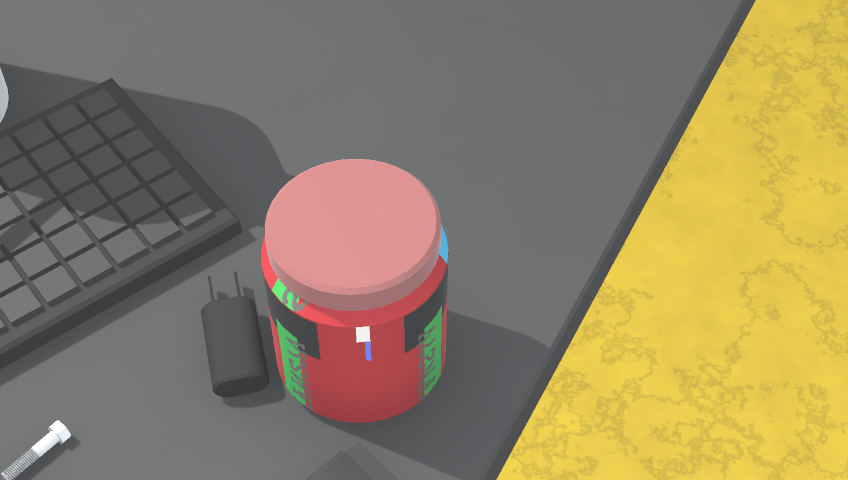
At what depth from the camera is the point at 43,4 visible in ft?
2.557

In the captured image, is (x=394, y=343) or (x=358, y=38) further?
(x=358, y=38)

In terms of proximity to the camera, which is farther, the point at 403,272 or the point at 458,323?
the point at 458,323

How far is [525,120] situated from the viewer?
0.719 m

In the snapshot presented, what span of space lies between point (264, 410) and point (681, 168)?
123.6 cm

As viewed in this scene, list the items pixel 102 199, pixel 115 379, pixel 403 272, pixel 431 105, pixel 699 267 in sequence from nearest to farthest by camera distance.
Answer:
pixel 403 272, pixel 115 379, pixel 102 199, pixel 431 105, pixel 699 267

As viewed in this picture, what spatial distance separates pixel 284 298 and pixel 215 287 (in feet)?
0.379

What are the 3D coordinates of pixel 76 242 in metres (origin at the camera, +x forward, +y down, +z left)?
(0.643, 0.001, 0.171)

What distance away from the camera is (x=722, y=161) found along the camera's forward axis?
5.776ft

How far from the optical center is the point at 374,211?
546 millimetres

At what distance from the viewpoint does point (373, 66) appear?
74.6 centimetres

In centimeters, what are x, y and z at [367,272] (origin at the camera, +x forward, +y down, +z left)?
(52.6, 1.3, 2.3)

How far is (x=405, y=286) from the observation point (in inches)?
20.84

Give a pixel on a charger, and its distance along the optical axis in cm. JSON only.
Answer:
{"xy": [234, 345], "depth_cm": 60.6}

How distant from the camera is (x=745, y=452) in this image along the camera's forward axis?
1.481 meters

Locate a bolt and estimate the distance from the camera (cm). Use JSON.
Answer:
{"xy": [38, 450], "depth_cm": 58.1}

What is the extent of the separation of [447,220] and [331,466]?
0.157 m

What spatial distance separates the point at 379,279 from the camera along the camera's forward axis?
0.524 meters

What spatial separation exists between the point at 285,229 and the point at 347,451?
0.359 feet
